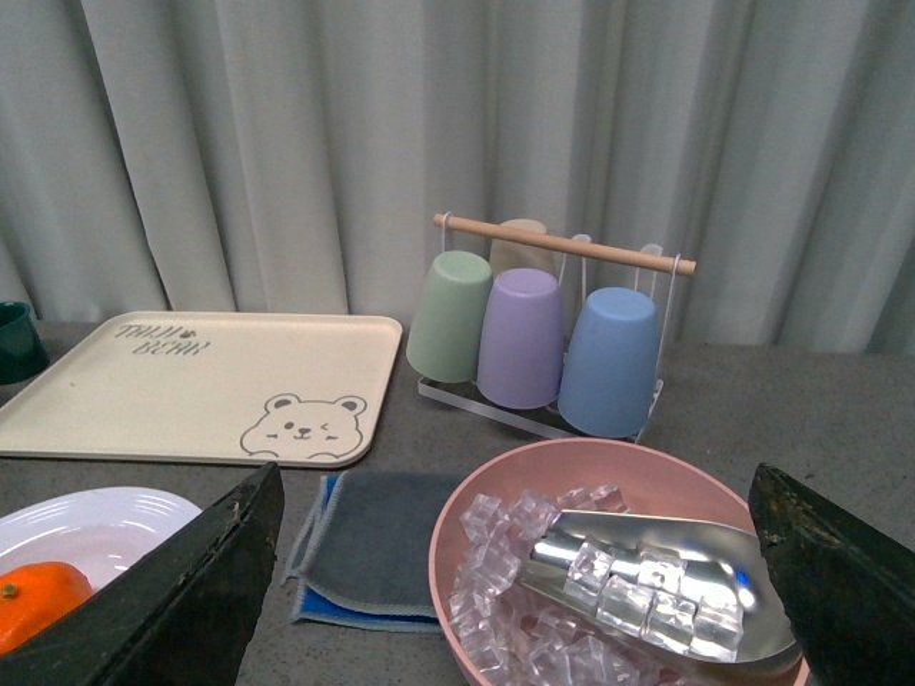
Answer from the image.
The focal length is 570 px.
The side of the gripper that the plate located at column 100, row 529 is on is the left.
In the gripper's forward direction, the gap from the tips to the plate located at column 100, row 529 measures 0.225 m.
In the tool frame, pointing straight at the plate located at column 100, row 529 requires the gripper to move down.
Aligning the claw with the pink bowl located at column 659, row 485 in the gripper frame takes 0.128 m to the right and 0.202 m down.
